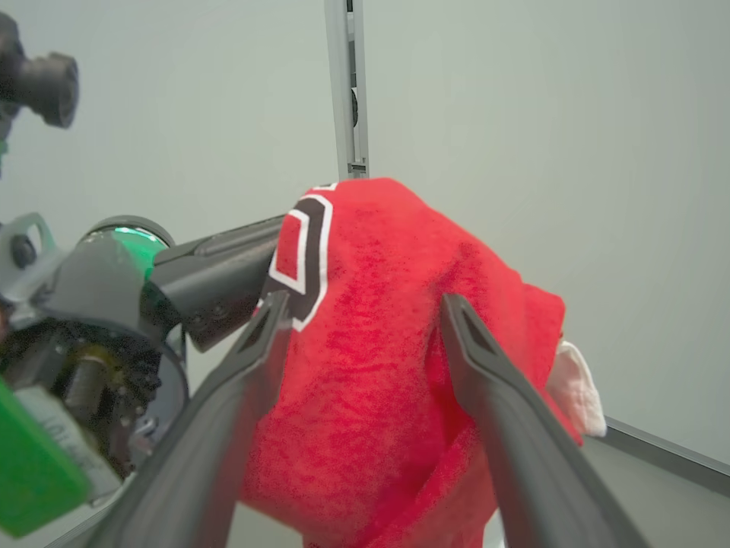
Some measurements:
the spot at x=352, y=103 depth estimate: 33.0 in
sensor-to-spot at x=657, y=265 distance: 23.0 in
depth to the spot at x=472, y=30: 25.3 in
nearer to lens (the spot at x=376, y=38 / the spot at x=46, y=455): The spot at x=46, y=455
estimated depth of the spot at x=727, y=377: 22.0 in
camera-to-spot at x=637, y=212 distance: 22.9 in
